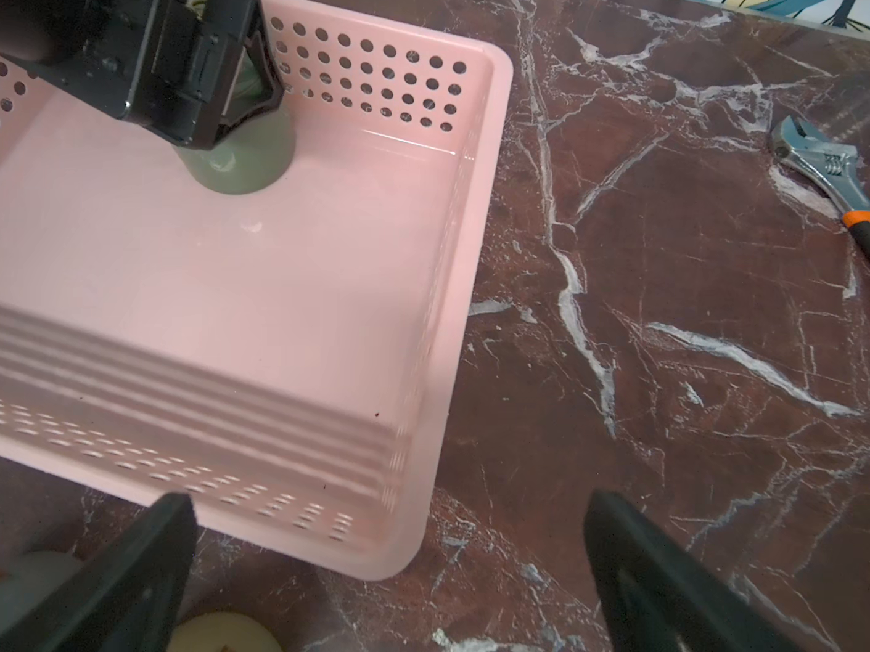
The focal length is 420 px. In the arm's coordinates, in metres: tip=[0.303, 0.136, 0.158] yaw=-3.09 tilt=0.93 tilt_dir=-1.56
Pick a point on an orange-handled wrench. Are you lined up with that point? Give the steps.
Orange-handled wrench: pixel (808, 152)
Where the gripper would land, going straight down: (375, 506)
Gap right in the image: about 0.324 m
Gap up in the image: about 0.226 m
Image right, in the arm's axes = (cos(yaw), sin(yaw)) = (cos(-3.09), sin(-3.09)) = (-0.999, -0.052)
Image up, in the arm's axes = (-sin(yaw), cos(yaw)) = (0.052, -0.999)
Move = gap right * image right + gap up * image up = 0.324 * (-0.999, -0.052) + 0.226 * (0.052, -0.999) = (-0.312, -0.243) m
Target = tip + move = (0.303, 0.136) + (-0.312, -0.243) = (-0.009, -0.107) m
Distance to move = sqrt((-0.312)^2 + (-0.243)^2) = 0.395 m
Lined up (within 0.02 m)? 0.395 >= 0.02, so no
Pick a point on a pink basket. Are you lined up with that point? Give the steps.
Pink basket: pixel (142, 332)
Where the gripper would land, going straight down: (375, 506)
Gap right in the image: about -0.145 m
Gap up in the image: about 0.087 m
Image right, in the arm's axes = (cos(yaw), sin(yaw)) = (cos(-3.09), sin(-3.09)) = (-0.999, -0.052)
Image up, in the arm's axes = (-sin(yaw), cos(yaw)) = (0.052, -0.999)
Move = gap right * image right + gap up * image up = -0.145 * (-0.999, -0.052) + 0.087 * (0.052, -0.999) = (0.149, -0.079) m
Target = tip + move = (0.303, 0.136) + (0.149, -0.079) = (0.452, 0.057) m
Distance to move = sqrt(0.149^2 + (-0.079)^2) = 0.169 m
Lined up (within 0.02 m)? 0.169 >= 0.02, so no
